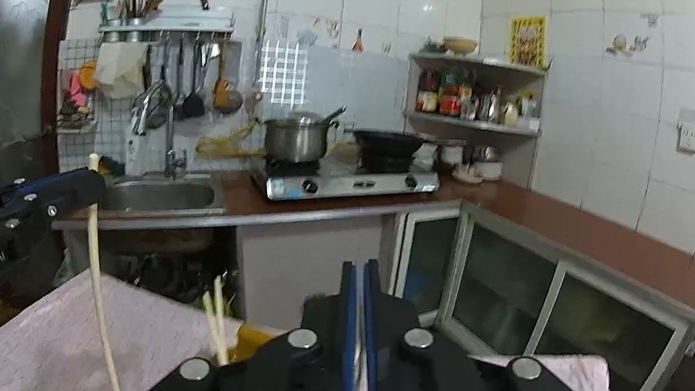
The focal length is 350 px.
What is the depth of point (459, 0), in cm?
189.6
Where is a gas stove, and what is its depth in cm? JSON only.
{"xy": [326, 178], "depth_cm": 123.0}
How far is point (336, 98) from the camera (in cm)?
171.1
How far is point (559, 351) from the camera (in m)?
1.006
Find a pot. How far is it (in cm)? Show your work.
Location: (298, 137)
Opposite edges: (302, 112), (304, 162)
Apparent size = √((304 - 302)² + (162 - 112)²) = 50 px
Real size ≈ 18.4 cm
Depth = focal length × real size / apparent size = 350 × 18.4 / 50 = 128.8 cm
